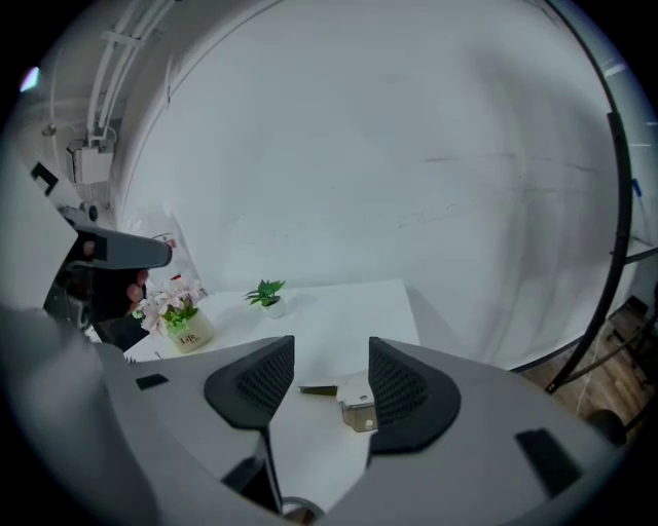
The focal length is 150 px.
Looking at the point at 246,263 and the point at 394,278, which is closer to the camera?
the point at 394,278

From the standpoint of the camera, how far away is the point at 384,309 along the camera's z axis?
32.4 centimetres

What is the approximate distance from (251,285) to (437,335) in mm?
825

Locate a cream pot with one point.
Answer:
[190, 333]

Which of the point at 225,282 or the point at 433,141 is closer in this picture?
the point at 433,141

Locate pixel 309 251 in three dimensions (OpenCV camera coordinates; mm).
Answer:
(-70, -38, 529)

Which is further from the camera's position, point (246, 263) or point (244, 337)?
point (246, 263)

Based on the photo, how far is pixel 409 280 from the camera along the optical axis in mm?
463

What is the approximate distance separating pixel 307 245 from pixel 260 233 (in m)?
0.204

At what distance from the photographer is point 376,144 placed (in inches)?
14.08

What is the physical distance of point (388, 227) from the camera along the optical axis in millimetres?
430

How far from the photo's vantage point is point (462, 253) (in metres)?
0.386

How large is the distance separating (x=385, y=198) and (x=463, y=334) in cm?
59.0

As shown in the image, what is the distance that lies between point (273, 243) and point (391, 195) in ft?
1.419

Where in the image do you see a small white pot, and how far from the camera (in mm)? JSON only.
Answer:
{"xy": [271, 308], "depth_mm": 361}

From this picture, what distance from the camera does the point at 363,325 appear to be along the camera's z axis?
297 mm

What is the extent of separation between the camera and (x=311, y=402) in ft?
0.573

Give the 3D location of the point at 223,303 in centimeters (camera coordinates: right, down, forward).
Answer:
(-42.8, 16.6, 54.0)

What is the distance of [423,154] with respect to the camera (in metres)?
0.332
